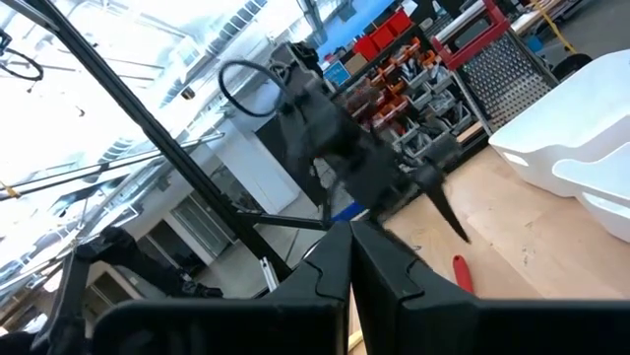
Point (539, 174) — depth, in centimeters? approximately 40.0 cm
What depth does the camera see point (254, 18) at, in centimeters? approximately 425.4 cm
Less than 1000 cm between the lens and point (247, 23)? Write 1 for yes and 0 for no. 1
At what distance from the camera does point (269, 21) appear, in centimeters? approximately 440.5 cm
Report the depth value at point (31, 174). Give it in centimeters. approximately 345.2 cm
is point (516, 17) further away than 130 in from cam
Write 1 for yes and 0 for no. 0
